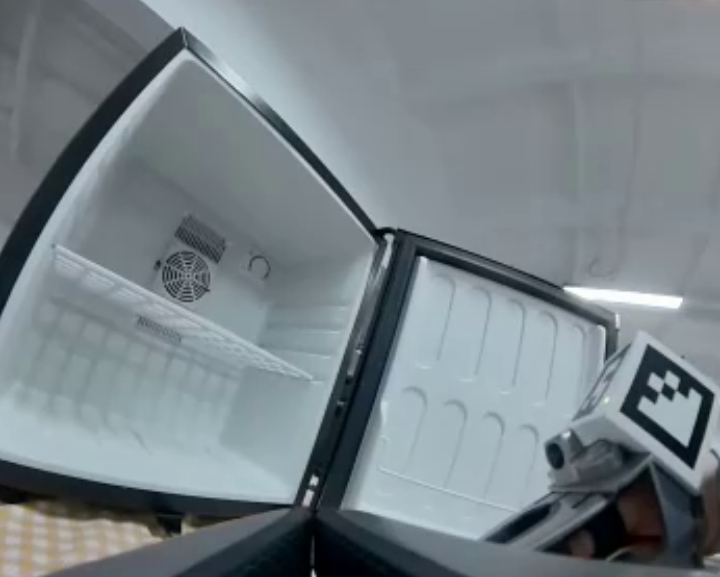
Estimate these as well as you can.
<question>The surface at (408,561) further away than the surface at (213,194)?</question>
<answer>No</answer>
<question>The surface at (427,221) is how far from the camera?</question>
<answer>308.8 centimetres</answer>
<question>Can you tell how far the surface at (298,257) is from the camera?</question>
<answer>58.7 centimetres</answer>
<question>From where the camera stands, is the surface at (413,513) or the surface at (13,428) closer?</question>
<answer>The surface at (13,428)</answer>
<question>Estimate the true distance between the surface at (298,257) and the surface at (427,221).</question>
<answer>267.7 centimetres</answer>
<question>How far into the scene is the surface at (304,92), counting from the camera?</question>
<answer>179.9 centimetres</answer>
